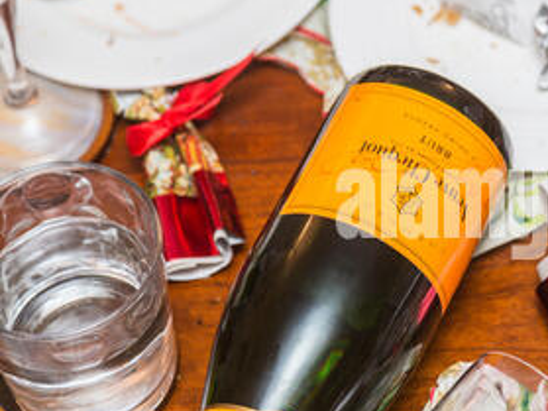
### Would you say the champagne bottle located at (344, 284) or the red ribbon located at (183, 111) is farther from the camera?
red ribbon

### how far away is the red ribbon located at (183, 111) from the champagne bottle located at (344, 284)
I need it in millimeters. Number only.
173

